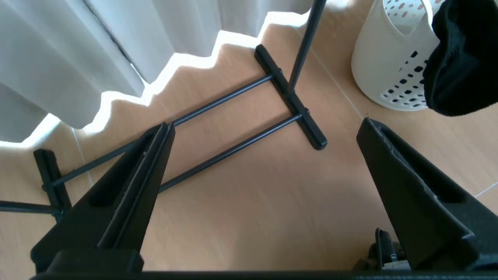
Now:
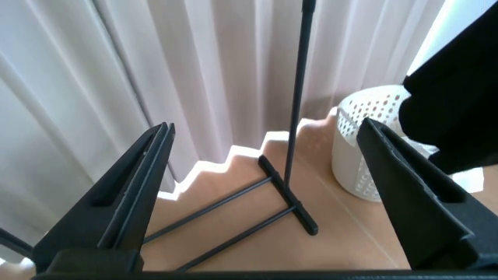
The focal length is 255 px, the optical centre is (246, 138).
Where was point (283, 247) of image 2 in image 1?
[283, 164]
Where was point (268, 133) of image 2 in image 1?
[269, 14]
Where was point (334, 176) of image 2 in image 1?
[353, 77]
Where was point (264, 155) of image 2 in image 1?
[262, 44]
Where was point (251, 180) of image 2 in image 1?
[245, 78]
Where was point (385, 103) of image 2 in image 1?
out of view
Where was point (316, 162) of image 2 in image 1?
[331, 57]
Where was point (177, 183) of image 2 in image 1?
[146, 85]
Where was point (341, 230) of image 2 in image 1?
[354, 145]
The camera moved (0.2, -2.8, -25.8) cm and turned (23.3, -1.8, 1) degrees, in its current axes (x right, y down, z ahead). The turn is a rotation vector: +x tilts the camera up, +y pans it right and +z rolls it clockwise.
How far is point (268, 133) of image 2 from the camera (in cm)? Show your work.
In image 1: (269, 14)
Lens distortion: small
With the camera's turn undone = (269, 14) rotated by (-23.3, 1.8, -1) degrees = (273, 126)
Shift in y = 126 - 133 = -7 px, too small to triangulate
Depth: about 128.2 cm
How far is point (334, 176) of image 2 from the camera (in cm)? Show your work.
In image 1: (353, 77)
Lens distortion: small
With the camera's turn undone = (353, 77) rotated by (-23.3, 1.8, -1) degrees = (361, 180)
Shift in x = 361 - 334 = 27 px
Pixels from centre = 361 - 246 = 115 px
Depth = (focal length * move right - pixels from centre * move ahead) / shift = (255 * 0.2 - 115 * (-25.8)) / 27 = (51 - (-2967)) / 27 = 3018 / 27 = 111.8 cm
